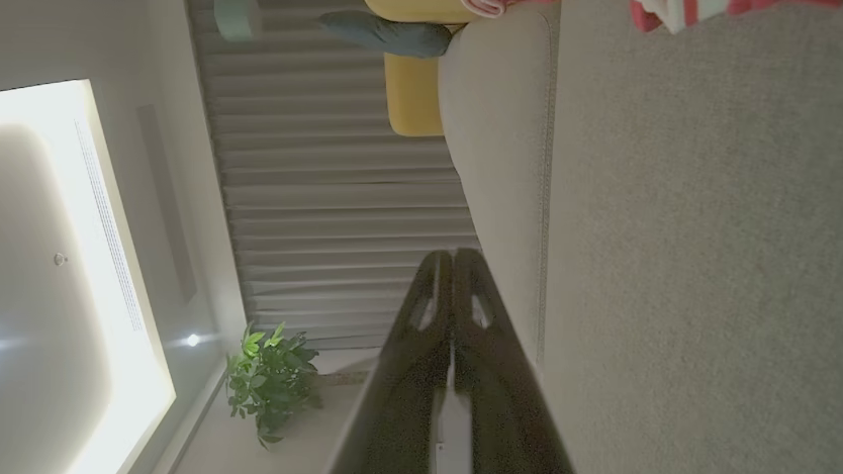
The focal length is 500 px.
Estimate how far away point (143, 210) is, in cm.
334.9
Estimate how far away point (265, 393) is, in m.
3.528
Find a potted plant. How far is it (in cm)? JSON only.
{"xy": [270, 378], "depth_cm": 354.4}
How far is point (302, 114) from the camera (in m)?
3.792
